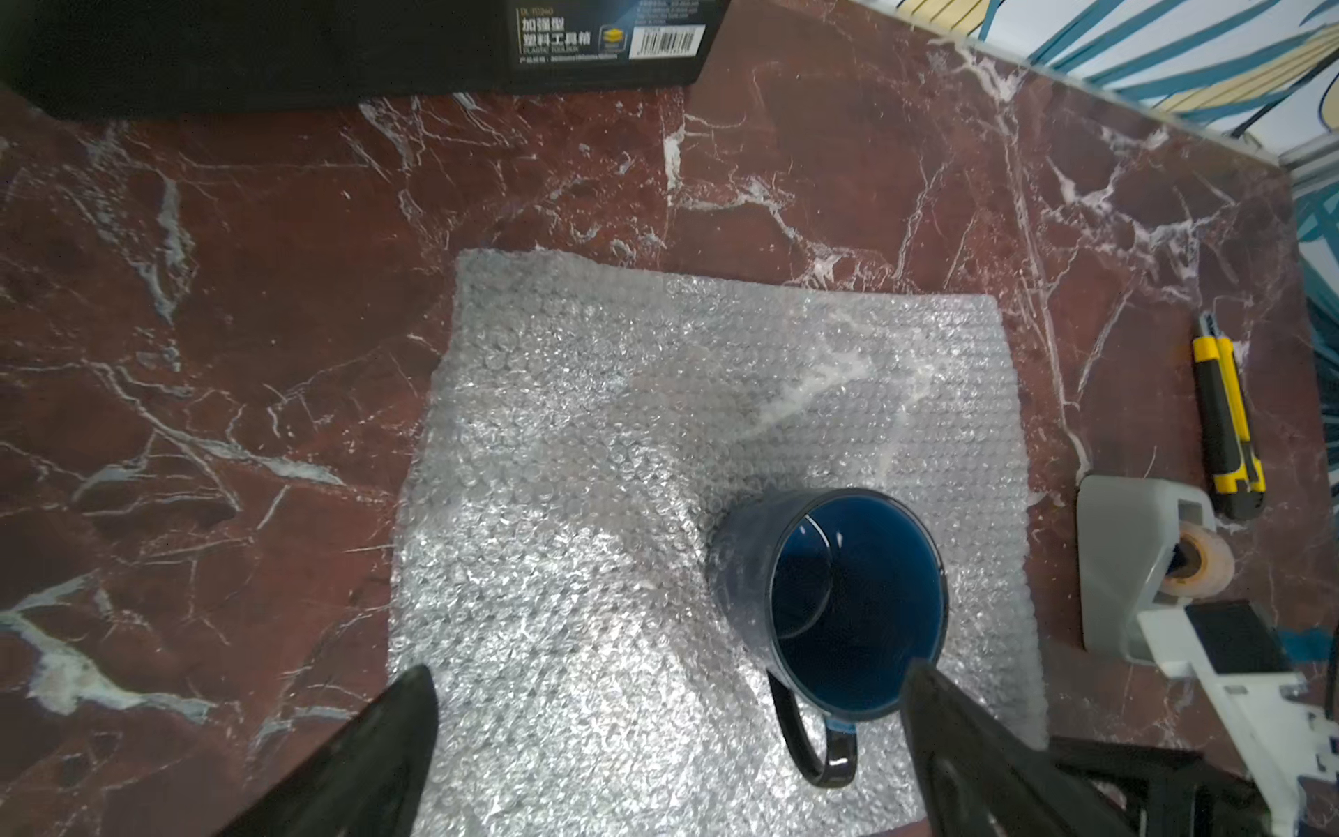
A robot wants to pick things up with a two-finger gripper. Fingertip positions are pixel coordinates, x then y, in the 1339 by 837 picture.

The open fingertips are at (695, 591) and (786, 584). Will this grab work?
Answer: Yes

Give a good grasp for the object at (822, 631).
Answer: [[846, 471], [900, 658]]

